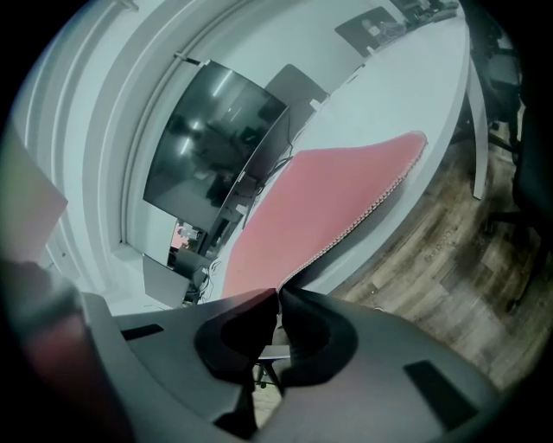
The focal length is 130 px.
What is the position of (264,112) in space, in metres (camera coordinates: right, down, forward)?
(-0.049, -0.391, 0.384)

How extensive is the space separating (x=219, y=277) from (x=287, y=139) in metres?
0.70

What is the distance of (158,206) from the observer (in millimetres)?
467

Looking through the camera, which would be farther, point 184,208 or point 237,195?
point 237,195

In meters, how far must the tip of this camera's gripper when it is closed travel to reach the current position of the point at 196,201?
0.54

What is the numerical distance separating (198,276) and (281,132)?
1.09 metres

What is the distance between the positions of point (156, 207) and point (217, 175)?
1.100 ft

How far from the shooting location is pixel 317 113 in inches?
19.00

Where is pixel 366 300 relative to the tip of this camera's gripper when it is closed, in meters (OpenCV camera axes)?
(0.534, 0.409, 0.529)

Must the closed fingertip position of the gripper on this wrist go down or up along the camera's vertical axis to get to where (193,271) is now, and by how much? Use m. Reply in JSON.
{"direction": "down", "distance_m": 0.302}

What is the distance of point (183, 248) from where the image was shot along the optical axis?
0.75 meters

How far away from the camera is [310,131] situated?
42.8 cm

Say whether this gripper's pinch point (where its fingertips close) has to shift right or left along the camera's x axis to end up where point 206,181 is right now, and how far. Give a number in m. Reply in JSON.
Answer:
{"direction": "left", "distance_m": 0.279}

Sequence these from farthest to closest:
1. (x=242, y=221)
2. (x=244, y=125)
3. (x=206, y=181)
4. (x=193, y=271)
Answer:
1. (x=193, y=271)
2. (x=242, y=221)
3. (x=206, y=181)
4. (x=244, y=125)

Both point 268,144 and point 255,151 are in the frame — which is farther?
point 268,144

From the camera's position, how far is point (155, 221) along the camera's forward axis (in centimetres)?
91.6

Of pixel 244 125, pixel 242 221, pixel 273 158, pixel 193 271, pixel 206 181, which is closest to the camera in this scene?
pixel 244 125

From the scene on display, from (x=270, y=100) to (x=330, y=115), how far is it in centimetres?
21.6

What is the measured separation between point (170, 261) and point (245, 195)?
1353mm

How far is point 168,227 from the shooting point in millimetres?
957

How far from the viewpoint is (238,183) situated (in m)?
0.49

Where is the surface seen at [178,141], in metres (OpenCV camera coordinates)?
(-0.372, -0.304, 0.371)

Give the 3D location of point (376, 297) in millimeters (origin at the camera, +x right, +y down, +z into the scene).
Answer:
(566, 428, 602)

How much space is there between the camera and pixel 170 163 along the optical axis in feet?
1.31

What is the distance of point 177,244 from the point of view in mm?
1254

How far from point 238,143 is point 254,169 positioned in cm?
15.9

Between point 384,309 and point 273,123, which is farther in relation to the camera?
point 384,309
